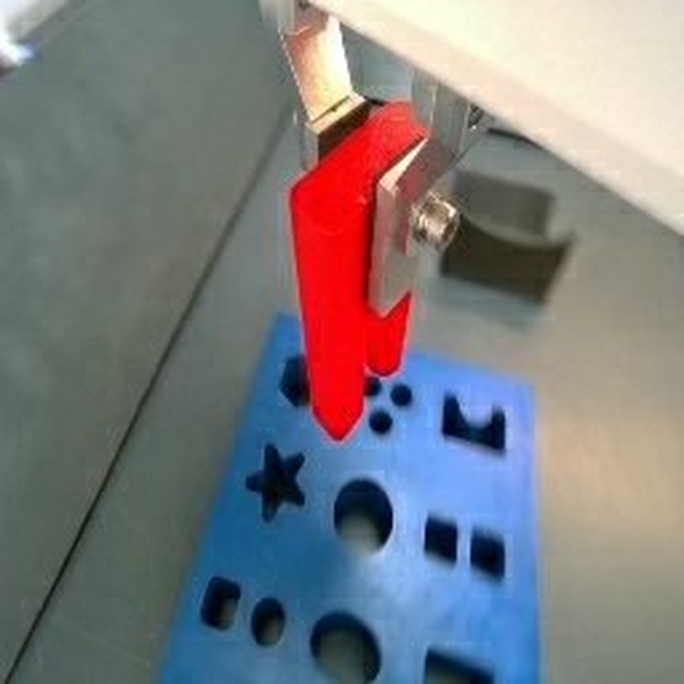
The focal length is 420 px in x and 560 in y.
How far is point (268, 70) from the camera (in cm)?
57.6
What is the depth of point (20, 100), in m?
0.339
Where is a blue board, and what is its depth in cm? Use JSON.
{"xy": [410, 541], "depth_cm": 29.1}
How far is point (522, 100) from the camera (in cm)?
7.0
